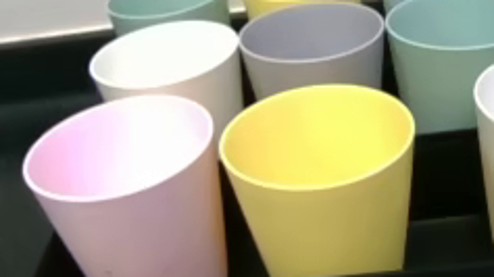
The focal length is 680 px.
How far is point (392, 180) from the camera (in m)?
0.25
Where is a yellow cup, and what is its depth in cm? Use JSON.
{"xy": [317, 142], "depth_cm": 30.1}
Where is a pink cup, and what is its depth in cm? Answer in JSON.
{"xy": [124, 163], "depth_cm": 30.0}
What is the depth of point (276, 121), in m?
0.29
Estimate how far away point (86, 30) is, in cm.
47.9
